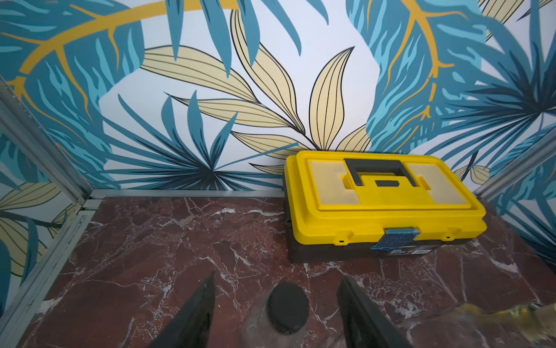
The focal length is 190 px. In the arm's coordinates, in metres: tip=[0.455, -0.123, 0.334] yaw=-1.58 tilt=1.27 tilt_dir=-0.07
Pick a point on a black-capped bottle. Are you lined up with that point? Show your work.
Black-capped bottle: pixel (287, 307)
Going straight down, the gripper lands at: (263, 313)
Offset right in the image ≈ 0.017 m
Offset up in the image ≈ 0.003 m
Image right, in the arm's axes = (cos(yaw), sin(yaw)) = (cos(-1.58), sin(-1.58)) = (-0.009, -1.000)
Image up, in the arm's axes = (-sin(yaw), cos(yaw)) = (1.000, -0.009)
Move = offset right · image right + offset up · image up = 0.017 · (-0.009, -1.000) + 0.003 · (1.000, -0.009) = (0.003, -0.017) m
Goal = tip + move = (0.455, -0.123) + (0.003, -0.017) = (0.458, -0.140) m
Distance to move = √(0.003² + (-0.017)²) = 0.017 m
Lined up (within 0.02 m)? 0.017 < 0.02, so yes
